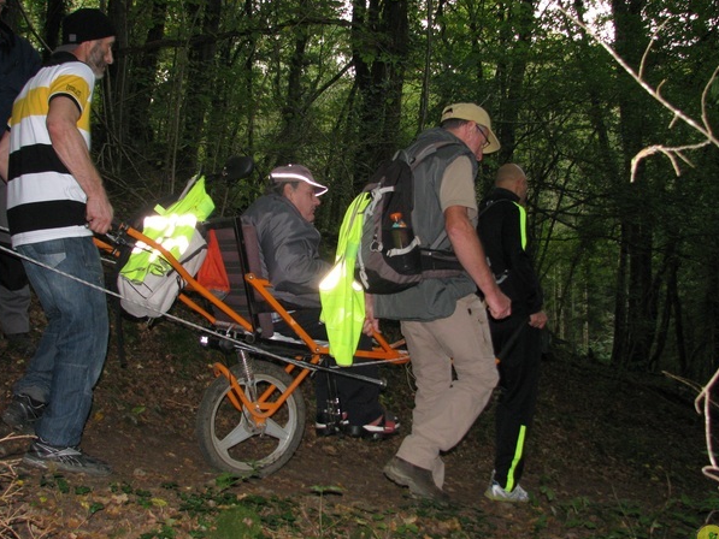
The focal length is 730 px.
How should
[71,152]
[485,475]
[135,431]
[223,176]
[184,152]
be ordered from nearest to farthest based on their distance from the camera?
1. [71,152]
2. [223,176]
3. [135,431]
4. [485,475]
5. [184,152]

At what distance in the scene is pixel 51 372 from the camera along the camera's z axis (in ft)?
15.0

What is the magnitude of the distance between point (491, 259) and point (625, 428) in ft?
19.3

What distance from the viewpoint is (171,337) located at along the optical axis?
290 inches

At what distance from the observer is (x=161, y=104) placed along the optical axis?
9516 mm

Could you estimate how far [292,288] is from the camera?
4881 mm

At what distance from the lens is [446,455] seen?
23.0 feet

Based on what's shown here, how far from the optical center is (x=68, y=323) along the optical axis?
3.97 m

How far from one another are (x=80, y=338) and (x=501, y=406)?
2.93m

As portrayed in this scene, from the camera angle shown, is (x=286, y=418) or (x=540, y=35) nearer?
(x=286, y=418)

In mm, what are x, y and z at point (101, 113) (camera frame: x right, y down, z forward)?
(-3678, -2225, 10404)

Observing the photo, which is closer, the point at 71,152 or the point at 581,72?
the point at 71,152

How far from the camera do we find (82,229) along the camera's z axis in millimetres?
3959

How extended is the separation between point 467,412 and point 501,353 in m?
0.72

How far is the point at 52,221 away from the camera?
3869 mm

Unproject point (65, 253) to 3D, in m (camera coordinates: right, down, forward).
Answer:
(-1.58, -0.09, 3.90)

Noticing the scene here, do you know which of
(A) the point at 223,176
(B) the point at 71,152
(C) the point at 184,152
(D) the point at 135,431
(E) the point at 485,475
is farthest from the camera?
(C) the point at 184,152

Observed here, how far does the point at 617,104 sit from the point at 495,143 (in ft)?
20.6

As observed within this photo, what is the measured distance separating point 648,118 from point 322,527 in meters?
8.35

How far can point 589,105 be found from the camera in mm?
10548

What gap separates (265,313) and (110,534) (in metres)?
1.80

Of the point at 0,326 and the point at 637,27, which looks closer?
the point at 0,326

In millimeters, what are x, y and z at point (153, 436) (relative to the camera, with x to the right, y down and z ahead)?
(-1571, 1273, 5546)
